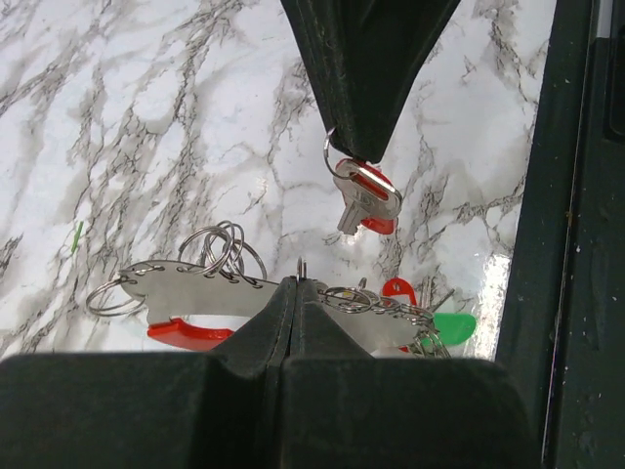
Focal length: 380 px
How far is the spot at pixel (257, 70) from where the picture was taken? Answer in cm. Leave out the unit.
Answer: 36.3
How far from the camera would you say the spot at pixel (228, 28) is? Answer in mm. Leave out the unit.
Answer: 395
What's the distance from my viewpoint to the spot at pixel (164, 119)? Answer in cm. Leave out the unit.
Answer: 35.3
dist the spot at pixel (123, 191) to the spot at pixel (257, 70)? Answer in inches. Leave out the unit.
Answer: 6.6
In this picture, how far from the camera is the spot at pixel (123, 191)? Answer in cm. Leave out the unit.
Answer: 32.4
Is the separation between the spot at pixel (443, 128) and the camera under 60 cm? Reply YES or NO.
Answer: YES.
